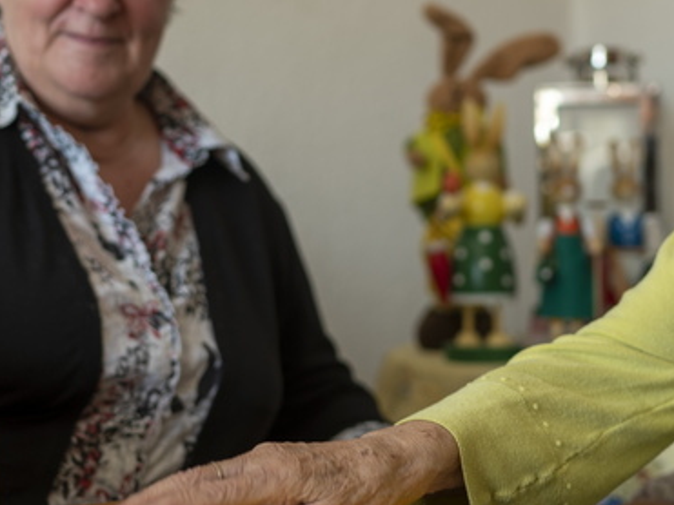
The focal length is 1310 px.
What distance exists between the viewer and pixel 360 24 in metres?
2.70

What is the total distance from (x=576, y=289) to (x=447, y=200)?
0.27 m

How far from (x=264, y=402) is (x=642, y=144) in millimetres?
1184

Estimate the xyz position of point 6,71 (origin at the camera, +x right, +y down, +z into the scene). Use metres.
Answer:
(-0.37, -0.20, 1.47)

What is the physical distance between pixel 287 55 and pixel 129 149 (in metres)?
1.09

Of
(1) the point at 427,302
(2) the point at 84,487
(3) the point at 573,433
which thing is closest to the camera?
(3) the point at 573,433

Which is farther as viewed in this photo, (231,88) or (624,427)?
(231,88)

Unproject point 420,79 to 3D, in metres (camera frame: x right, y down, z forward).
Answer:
(0.18, -0.37, 2.79)

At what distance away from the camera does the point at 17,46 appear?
1.50 m

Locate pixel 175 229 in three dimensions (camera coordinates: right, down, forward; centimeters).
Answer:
(-19, -3, 152)

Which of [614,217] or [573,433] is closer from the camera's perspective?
[573,433]

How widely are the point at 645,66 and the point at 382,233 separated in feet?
2.32

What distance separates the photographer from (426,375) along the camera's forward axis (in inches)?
86.7

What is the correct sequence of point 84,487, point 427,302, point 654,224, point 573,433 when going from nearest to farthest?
point 573,433 < point 84,487 < point 654,224 < point 427,302

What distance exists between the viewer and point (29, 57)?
149 centimetres

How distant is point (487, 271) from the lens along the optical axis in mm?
2254

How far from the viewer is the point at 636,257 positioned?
2542mm

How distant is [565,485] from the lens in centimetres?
107

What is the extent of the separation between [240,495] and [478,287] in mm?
1436

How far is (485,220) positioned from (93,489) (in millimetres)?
1089

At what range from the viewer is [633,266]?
256 cm

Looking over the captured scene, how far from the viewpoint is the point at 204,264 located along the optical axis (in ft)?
4.96

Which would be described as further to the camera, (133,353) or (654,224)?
(654,224)
